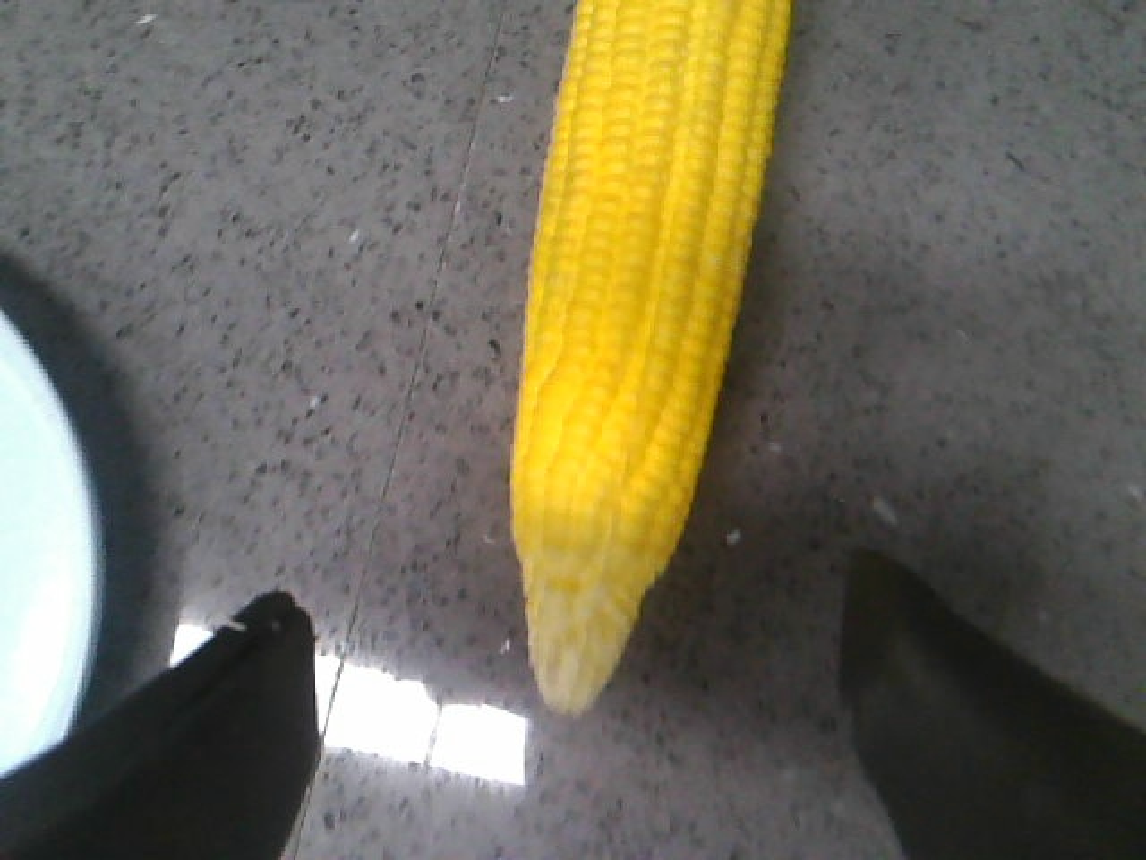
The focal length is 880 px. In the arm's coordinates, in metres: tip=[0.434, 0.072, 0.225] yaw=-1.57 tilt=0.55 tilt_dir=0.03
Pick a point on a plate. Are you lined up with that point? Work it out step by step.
Plate: pixel (49, 533)
Where the gripper would land: (594, 623)
Offset right in the picture: about -0.128 m
Offset up in the picture: about 0.023 m
Picture right, in the arm's axes = (cos(yaw), sin(yaw)) = (cos(-1.57), sin(-1.57)) = (0.001, -1.000)
Picture up, in the arm's axes = (-sin(yaw), cos(yaw)) = (1.000, 0.001)
Move = offset right * picture right + offset up * picture up = -0.128 * (0.001, -1.000) + 0.023 * (1.000, 0.001) = (0.023, 0.128) m
Target = tip + move = (0.434, 0.072) + (0.023, 0.128) = (0.457, 0.200) m
Distance to move = sqrt(0.023^2 + 0.128^2) = 0.130 m
Lined up (within 0.02 m)? 0.130 >= 0.02, so no
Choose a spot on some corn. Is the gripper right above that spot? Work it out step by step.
Corn: pixel (670, 88)
Where the gripper would land: (594, 623)
Offset right in the picture: about 0.020 m
Offset up in the picture: about 0.112 m
Picture right, in the arm's axes = (cos(yaw), sin(yaw)) = (cos(-1.57), sin(-1.57)) = (0.001, -1.000)
Picture up, in the arm's axes = (-sin(yaw), cos(yaw)) = (1.000, 0.001)
Move = offset right * picture right + offset up * picture up = 0.020 * (0.001, -1.000) + 0.112 * (1.000, 0.001) = (0.112, -0.020) m
Target = tip + move = (0.434, 0.072) + (0.112, -0.020) = (0.546, 0.052) m
Distance to move = sqrt(0.112^2 + (-0.020)^2) = 0.114 m
Lined up (within 0.02 m)? 0.114 >= 0.02, so no
